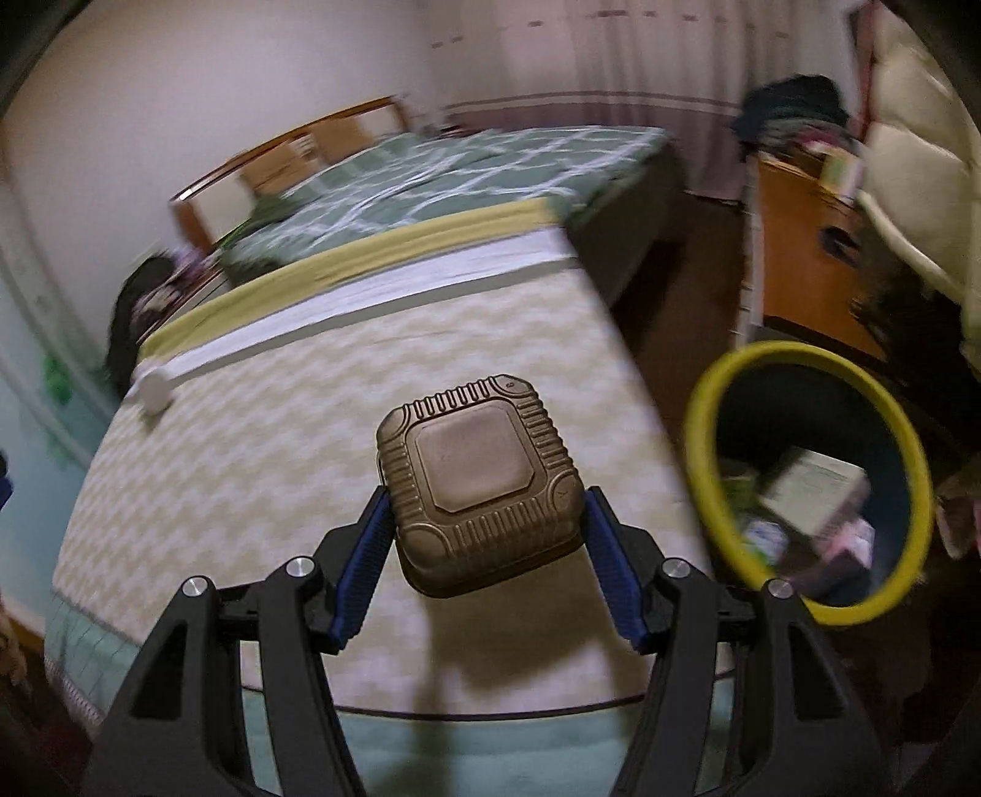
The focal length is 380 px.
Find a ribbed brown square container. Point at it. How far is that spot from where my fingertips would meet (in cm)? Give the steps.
Where the fingertips would meet: at (489, 504), depth ≈ 12.9 cm
Ribbed brown square container: at (478, 471), depth ≈ 11.6 cm
Ahead = object depth - fingertip depth = 11.6 - 12.9 = -1.3 cm
Right of the fingertips ≈ -0.4 cm
Down from the fingertips ≈ -1.5 cm
Total distance = √(ahead² + right² + down²) = √((-1.3)² + (-0.4)² + (-1.5)²) = 2.0 cm
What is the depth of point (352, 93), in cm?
206.6
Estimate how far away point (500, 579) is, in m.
0.11
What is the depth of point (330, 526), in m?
0.18
